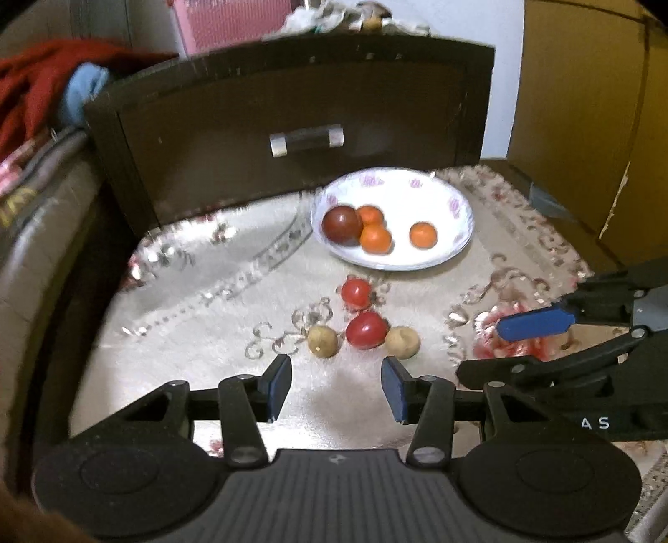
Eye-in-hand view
Sliding the plate at [457, 238] straight sideways out of the frame, which way is the shorter trip, left or right?
(A) left
(B) right
Answer: (B)
Is the part of the plate at [457, 238] lost if only the left half of the frame is kept?
(A) yes
(B) no
Answer: (A)
